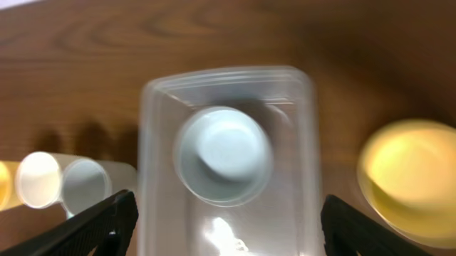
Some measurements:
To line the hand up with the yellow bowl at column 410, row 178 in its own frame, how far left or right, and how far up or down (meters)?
right: 0.225, down: 0.104
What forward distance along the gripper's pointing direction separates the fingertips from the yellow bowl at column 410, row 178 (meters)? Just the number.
0.159
